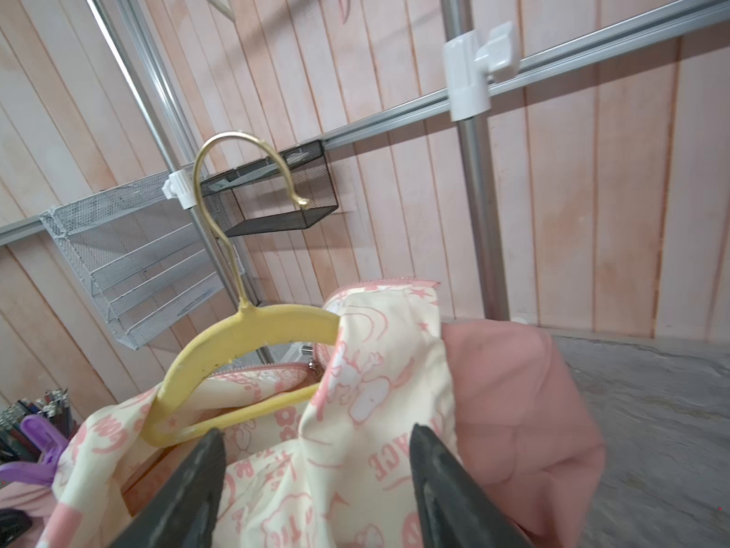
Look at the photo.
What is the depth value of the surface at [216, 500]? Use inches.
3.4 in
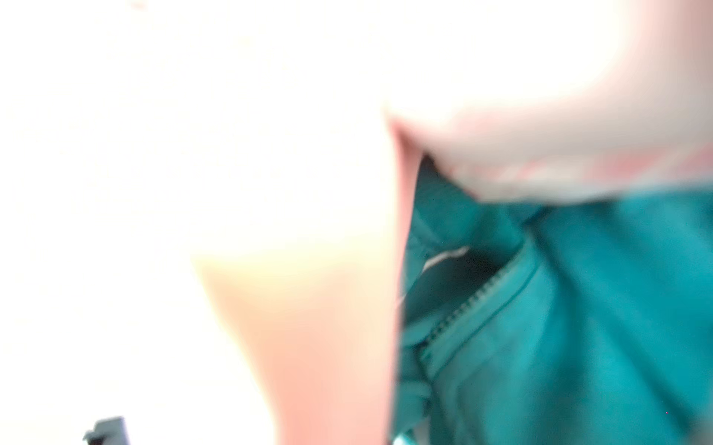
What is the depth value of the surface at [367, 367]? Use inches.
3.3 in
